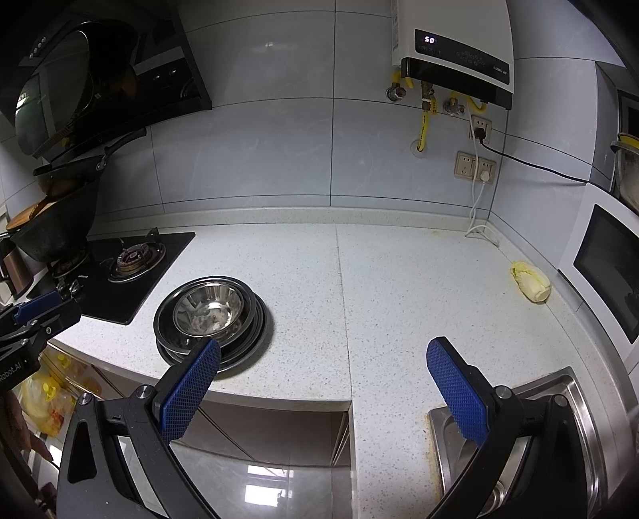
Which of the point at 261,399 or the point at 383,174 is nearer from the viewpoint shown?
the point at 261,399

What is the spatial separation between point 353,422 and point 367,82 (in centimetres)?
73.9

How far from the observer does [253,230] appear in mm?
696

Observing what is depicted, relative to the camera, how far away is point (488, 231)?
27.69 inches

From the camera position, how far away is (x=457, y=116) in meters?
0.538

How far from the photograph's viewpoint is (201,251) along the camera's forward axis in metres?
0.602

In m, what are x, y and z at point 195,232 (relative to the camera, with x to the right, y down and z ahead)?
(-0.391, -0.119, 0.697)

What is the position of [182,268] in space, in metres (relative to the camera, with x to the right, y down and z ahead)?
(-0.339, -0.004, 0.537)

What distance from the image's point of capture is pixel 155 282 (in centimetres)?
48.3

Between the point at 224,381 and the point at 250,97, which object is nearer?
the point at 224,381

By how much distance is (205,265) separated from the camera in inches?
21.54

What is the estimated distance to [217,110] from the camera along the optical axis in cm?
54.2

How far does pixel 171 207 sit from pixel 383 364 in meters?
0.793

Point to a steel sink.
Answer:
(518, 459)

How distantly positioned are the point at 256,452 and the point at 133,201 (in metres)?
1.011

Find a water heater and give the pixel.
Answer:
(455, 52)

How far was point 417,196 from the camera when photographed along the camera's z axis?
69.7 cm

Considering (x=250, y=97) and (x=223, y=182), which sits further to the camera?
(x=223, y=182)

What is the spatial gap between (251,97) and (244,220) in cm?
37.6
